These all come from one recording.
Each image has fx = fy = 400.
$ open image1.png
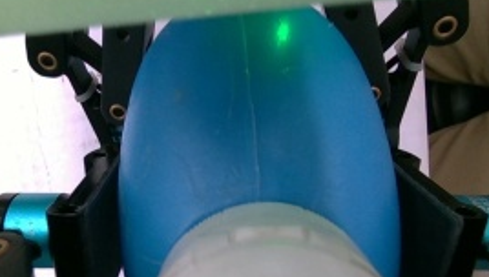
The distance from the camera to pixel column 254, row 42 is 0.078 m.
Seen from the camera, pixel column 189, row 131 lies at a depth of 0.076 m.
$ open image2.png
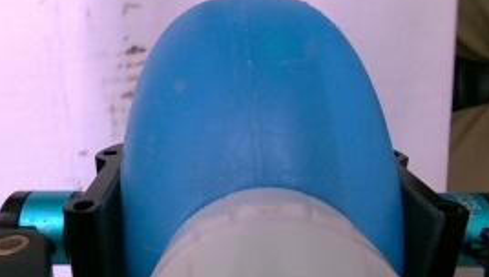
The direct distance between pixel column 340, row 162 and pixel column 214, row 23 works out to 0.047 m.
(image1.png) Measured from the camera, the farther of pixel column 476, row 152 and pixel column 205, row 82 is pixel column 476, row 152.
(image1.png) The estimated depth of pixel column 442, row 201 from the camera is 0.080 m.
